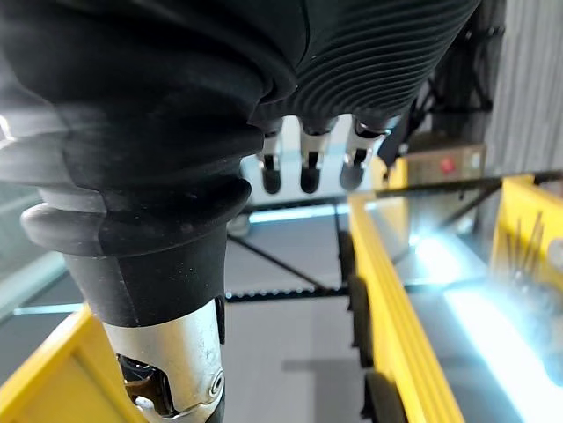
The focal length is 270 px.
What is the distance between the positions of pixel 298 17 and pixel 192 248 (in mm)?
60

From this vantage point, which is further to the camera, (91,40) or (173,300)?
(173,300)

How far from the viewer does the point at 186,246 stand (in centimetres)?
7.4

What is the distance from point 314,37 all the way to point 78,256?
0.256 ft

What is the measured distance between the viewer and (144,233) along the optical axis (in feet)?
0.200

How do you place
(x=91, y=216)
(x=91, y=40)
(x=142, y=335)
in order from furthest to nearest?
(x=142, y=335) > (x=91, y=216) > (x=91, y=40)

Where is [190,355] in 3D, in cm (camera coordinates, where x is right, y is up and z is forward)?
(-2.8, -4.5, 9.0)

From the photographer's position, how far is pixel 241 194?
0.076m

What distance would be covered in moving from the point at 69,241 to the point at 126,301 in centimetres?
2.4

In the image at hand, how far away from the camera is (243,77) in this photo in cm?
5.7

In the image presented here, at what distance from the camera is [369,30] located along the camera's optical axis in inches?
2.45

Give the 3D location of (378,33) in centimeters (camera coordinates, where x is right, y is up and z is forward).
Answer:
(2.5, 4.6, 6.4)

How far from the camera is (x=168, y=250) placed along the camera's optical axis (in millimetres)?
72

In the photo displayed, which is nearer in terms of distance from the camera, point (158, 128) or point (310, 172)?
point (158, 128)

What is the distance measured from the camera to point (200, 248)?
3.04 inches

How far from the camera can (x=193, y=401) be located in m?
0.091

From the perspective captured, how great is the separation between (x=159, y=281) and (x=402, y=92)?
9.8 centimetres

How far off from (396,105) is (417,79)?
1.1 centimetres

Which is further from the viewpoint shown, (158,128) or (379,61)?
(379,61)

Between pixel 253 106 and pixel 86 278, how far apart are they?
6.3 centimetres

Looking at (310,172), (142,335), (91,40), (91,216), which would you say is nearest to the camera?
(91,40)

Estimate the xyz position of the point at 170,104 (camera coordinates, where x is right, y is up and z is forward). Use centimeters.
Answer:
(-2.0, 2.3, 5.1)

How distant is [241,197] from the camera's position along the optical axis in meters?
0.076
